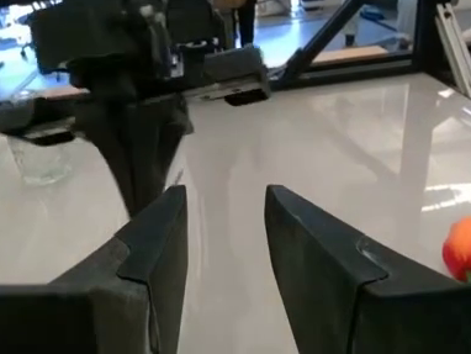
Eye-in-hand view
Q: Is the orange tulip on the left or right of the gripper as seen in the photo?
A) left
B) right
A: B)
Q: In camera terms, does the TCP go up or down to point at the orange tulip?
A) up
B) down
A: B)
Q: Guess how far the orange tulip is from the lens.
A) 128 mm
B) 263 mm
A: B)
